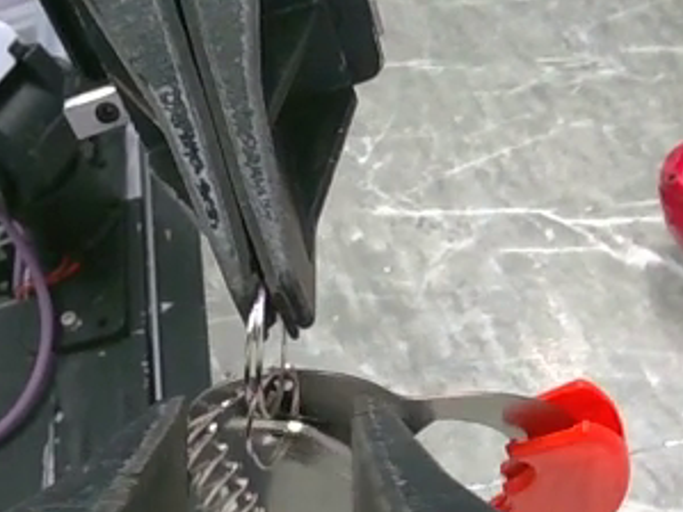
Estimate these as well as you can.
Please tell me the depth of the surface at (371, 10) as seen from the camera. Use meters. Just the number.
0.213
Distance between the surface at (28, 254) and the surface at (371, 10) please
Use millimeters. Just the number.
437
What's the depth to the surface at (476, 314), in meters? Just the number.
0.525
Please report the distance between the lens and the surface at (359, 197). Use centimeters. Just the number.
59.6
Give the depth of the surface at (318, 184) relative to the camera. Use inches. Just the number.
7.5
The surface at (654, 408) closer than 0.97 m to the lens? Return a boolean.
True
